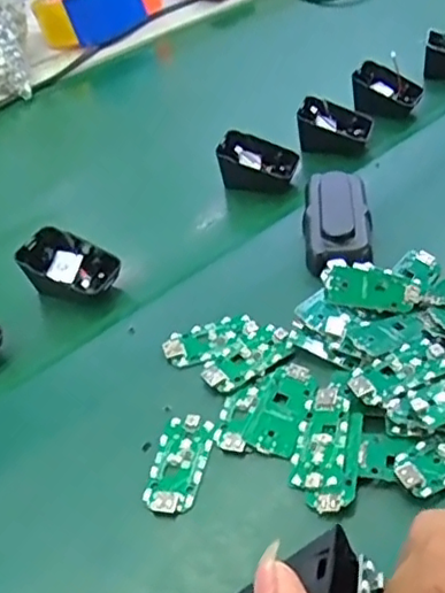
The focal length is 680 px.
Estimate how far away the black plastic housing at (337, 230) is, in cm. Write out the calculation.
Endpoints: (317, 173), (318, 277)
Actual span ≈ 8.2 cm
Apparent span = √((318 − 317)² + (277 − 173)²) = 104 px
Depth = focal length × actual span ÷ apparent span = 680 × 8.2 ÷ 104 = 53.6 cm
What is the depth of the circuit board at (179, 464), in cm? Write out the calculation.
Endpoints: (196, 414), (161, 514)
Actual span ≈ 6.3 cm
Apparent span = √((196 − 161)² + (514 − 414)²) = 106 px
Depth = focal length × actual span ÷ apparent span = 680 × 6.3 ÷ 106 = 40.4 cm
